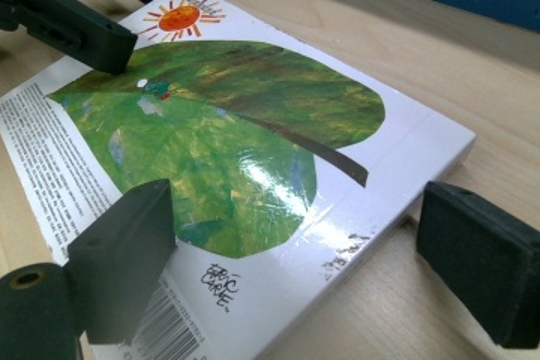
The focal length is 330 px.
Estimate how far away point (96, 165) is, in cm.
12.7
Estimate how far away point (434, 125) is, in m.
0.106
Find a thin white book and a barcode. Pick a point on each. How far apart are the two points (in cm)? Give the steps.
Thin white book: pixel (299, 153), depth ≈ 11.1 cm
Barcode: pixel (167, 338), depth ≈ 8.8 cm
Offset across the image ≈ 6.4 cm
Depth offset = 11.1 - 8.8 = 2.3 cm
Total distance = √(offset across the image² + depth offset²) = √(6.4² + 2.3²) = 6.8 cm
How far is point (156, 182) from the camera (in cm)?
8.9
